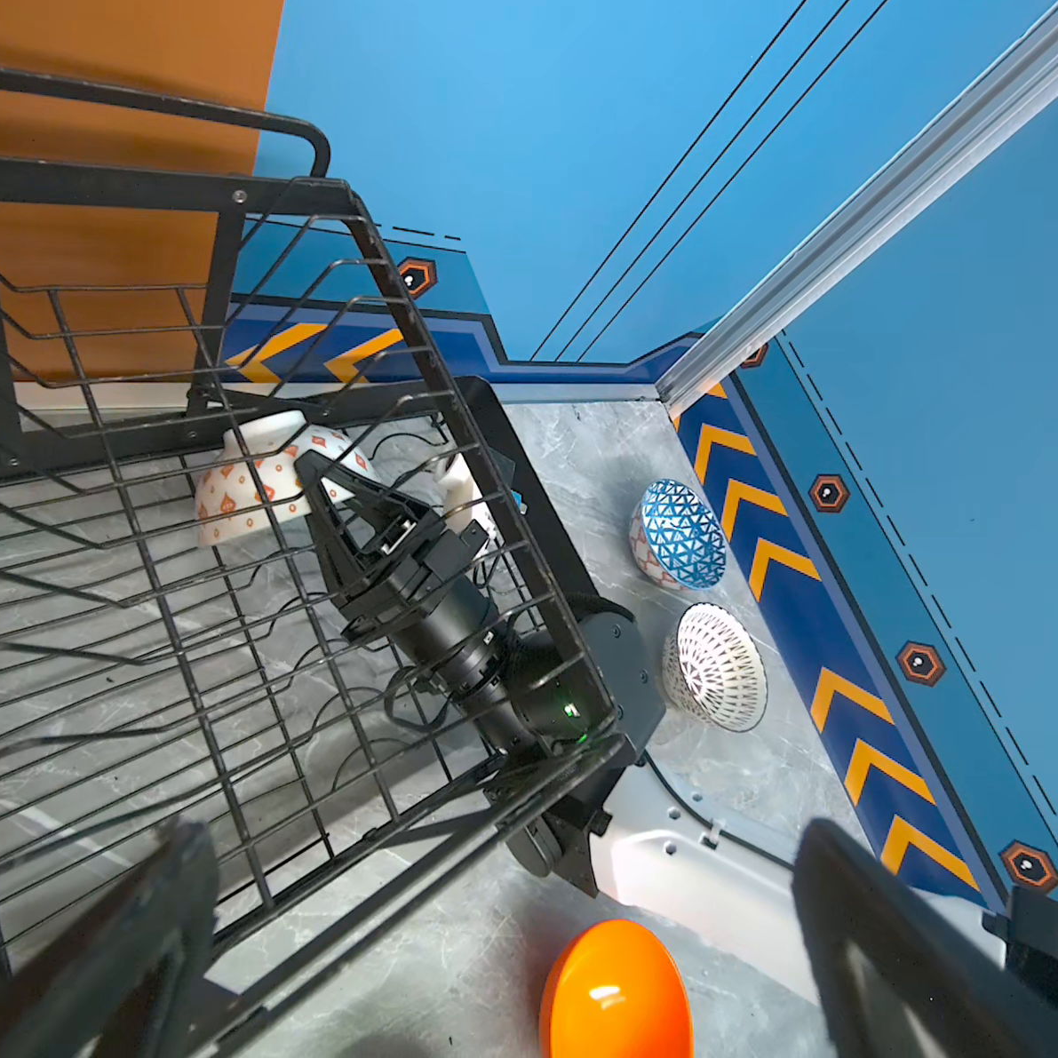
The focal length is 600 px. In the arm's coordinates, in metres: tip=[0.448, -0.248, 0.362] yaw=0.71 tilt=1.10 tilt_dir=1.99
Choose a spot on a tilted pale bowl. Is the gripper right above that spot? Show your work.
Tilted pale bowl: pixel (250, 486)
Going straight down, the gripper lands at: (210, 906)
Error right in the picture: about -0.039 m (measured parallel to the ground, though from here the point appears right of the landing spot)
Error up in the picture: about 0.196 m
Picture right, in the arm's axes = (cos(yaw), sin(yaw)) = (cos(0.71), sin(0.71)) = (0.758, 0.652)
Picture up, in the arm's axes = (-sin(yaw), cos(yaw)) = (-0.652, 0.758)
Move = error right * picture right + error up * picture up = -0.039 * (0.758, 0.652) + 0.196 * (-0.652, 0.758) = (-0.157, 0.123) m
Target = tip + move = (0.448, -0.248) + (-0.157, 0.123) = (0.291, -0.125) m
Distance to move = sqrt((-0.157)^2 + 0.123^2) = 0.199 m
Lined up (within 0.02 m)? 0.199 >= 0.02, so no
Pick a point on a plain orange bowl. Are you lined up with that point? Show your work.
Plain orange bowl: pixel (617, 994)
Going straight down, the gripper lands at: (210, 906)
Error right in the picture: about 0.269 m
Error up in the picture: about -0.049 m
Picture right, in the arm's axes = (cos(yaw), sin(yaw)) = (cos(0.71), sin(0.71)) = (0.758, 0.652)
Picture up, in the arm's axes = (-sin(yaw), cos(yaw)) = (-0.652, 0.758)
Move = error right * picture right + error up * picture up = 0.269 * (0.758, 0.652) + (-0.049) * (-0.652, 0.758) = (0.236, 0.138) m
Target = tip + move = (0.448, -0.248) + (0.236, 0.138) = (0.684, -0.110) m
Distance to move = sqrt(0.236^2 + 0.138^2) = 0.273 m
Lined up (within 0.02 m)? 0.273 >= 0.02, so no
